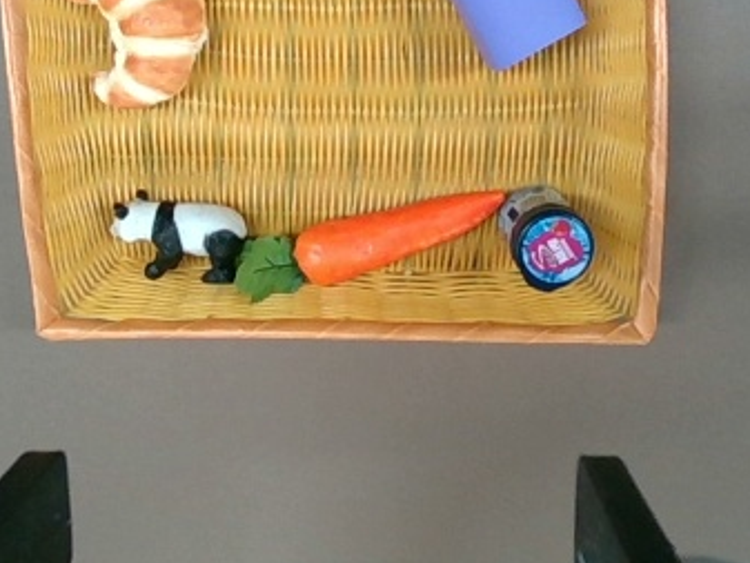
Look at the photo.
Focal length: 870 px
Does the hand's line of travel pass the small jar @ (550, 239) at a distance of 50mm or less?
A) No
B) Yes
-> A
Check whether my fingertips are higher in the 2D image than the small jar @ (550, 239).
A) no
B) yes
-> A
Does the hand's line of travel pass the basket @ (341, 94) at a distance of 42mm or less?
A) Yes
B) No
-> B
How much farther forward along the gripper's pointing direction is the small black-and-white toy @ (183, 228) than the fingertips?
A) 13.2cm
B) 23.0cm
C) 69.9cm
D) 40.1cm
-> D
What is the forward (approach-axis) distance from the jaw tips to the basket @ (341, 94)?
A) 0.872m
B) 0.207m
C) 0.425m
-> C
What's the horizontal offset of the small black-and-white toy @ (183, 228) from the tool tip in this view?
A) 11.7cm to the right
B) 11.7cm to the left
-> B
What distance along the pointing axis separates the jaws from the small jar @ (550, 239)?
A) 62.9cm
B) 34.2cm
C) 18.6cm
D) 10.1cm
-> B
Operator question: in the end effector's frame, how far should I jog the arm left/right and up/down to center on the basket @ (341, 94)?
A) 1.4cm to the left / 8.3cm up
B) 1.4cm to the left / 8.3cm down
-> A
